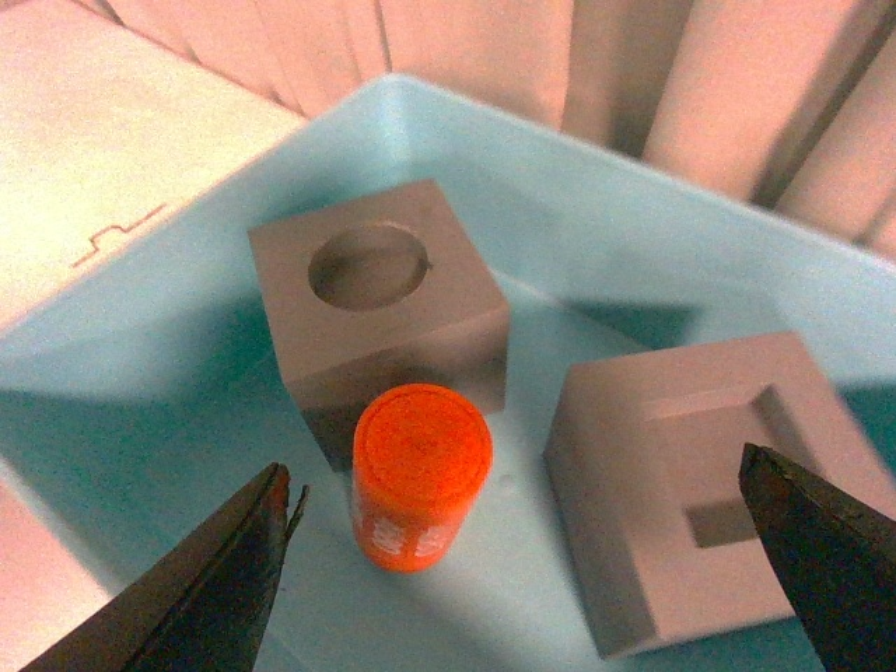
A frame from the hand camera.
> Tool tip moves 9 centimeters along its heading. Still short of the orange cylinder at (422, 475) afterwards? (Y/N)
N
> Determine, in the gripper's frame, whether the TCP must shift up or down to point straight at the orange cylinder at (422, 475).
It's down in the gripper's frame.
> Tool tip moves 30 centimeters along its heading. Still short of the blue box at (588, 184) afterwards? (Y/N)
N
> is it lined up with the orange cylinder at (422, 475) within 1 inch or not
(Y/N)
N
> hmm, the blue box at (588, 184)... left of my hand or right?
Going by the photo, right.
